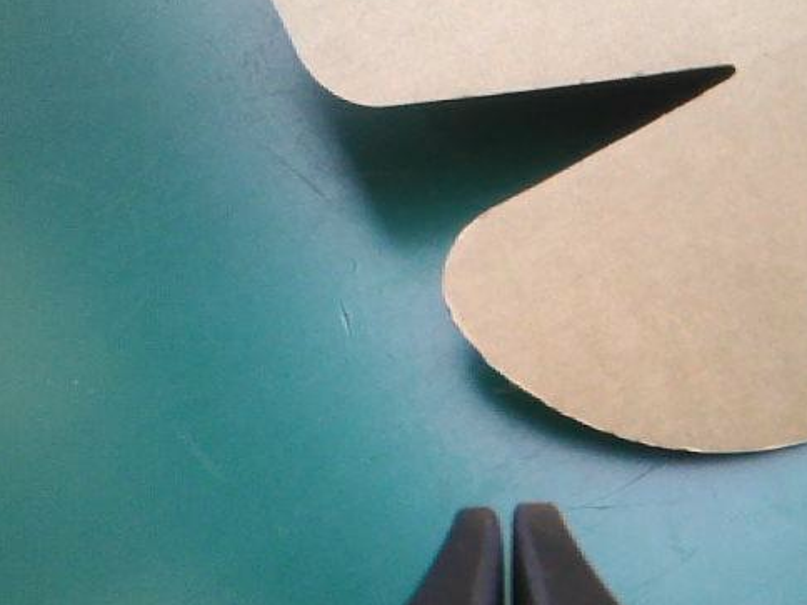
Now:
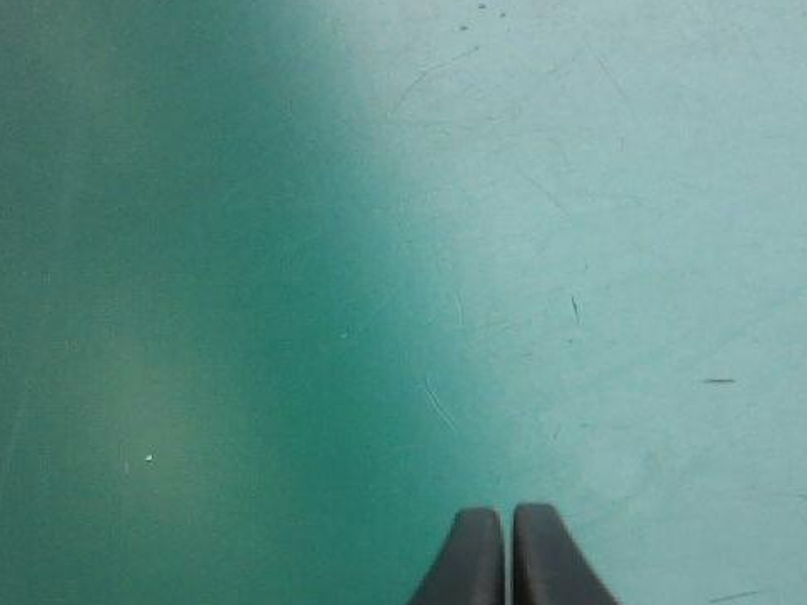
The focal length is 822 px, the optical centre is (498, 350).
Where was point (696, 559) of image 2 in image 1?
hidden
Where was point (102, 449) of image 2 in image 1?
out of view
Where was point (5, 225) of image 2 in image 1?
out of view
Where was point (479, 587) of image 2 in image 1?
on the gripper
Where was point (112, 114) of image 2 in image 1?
out of view
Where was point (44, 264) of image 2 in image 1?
out of view
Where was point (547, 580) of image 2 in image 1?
on the gripper
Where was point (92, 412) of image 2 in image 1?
out of view
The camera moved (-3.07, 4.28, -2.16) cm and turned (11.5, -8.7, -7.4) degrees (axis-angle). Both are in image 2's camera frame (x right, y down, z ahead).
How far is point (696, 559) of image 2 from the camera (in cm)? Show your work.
In image 1: hidden, so can't triangulate
Depth by eye ~ 21.0 cm
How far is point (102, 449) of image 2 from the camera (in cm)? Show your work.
In image 1: out of view, so can't triangulate
Depth by eye ~ 24.6 cm
